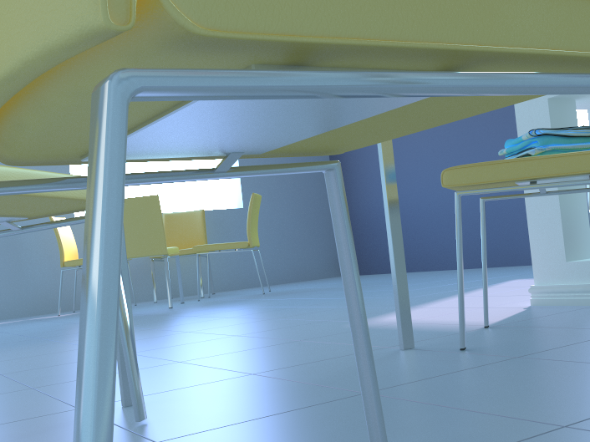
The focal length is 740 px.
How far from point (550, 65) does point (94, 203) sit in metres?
0.32

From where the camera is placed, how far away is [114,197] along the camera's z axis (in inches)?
11.7

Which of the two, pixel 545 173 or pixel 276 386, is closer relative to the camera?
pixel 276 386

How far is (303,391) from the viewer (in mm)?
1255

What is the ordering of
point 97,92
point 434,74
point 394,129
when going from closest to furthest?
point 97,92 → point 434,74 → point 394,129

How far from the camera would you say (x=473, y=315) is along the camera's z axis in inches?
86.4

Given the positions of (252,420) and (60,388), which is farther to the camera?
(60,388)

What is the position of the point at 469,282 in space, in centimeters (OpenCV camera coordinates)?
(91, 32, 385)

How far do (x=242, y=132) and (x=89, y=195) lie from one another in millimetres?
277

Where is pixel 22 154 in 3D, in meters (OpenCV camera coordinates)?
(-0.21, -0.05, 0.58)

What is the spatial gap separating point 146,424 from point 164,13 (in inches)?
35.6

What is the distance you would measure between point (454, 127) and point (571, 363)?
456 centimetres

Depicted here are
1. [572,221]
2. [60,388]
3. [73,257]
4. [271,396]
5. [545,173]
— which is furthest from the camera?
[73,257]

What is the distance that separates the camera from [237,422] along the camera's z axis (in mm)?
1067

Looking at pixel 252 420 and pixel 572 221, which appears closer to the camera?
pixel 252 420

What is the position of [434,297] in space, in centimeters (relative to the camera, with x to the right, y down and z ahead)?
(59, 32, 311)

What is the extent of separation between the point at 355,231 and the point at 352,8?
254 inches

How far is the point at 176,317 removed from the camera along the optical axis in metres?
3.62

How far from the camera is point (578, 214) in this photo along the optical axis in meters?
2.24

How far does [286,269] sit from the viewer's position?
674 cm

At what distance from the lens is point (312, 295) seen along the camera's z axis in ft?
14.0

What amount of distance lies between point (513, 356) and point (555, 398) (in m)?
0.39

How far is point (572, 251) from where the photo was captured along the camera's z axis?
2.21 meters
